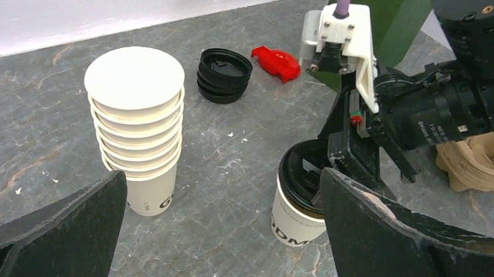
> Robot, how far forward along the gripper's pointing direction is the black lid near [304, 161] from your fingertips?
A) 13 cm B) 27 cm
A) 13 cm
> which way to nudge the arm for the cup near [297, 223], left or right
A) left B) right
B) right
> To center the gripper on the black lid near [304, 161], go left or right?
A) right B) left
A) right
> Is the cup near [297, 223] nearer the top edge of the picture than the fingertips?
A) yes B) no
B) no
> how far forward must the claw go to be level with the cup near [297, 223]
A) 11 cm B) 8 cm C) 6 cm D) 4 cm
B) 8 cm
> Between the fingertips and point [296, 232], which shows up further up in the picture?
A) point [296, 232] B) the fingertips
B) the fingertips
